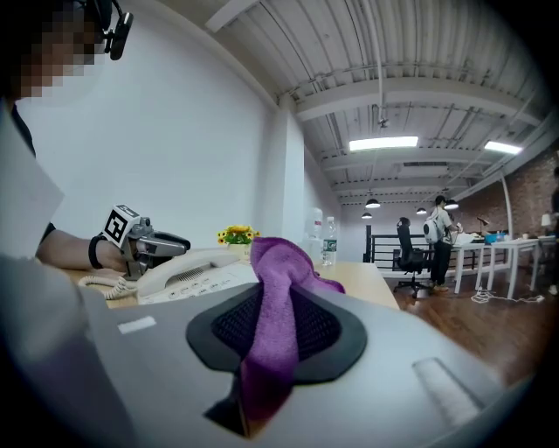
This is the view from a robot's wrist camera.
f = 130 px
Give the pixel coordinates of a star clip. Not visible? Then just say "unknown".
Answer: unknown
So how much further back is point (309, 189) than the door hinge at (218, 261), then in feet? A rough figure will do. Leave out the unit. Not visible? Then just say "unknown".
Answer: unknown
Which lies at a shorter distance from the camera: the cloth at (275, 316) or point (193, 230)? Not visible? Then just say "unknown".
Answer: cloth at (275, 316)
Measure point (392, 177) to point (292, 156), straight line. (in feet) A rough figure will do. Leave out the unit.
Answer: 14
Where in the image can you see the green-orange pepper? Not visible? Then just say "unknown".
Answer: unknown
